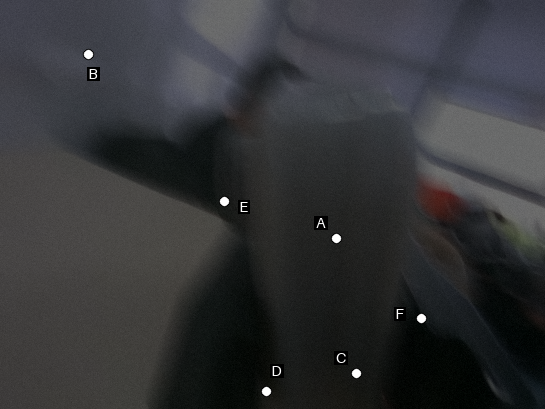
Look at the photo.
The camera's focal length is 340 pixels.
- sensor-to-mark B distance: 82 centimetres
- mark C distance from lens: 6 centimetres
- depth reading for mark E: 7 centimetres
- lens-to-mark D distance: 6 centimetres
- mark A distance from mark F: 2 centimetres
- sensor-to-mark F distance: 6 centimetres
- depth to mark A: 6 centimetres
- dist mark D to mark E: 4 centimetres
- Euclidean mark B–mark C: 98 centimetres
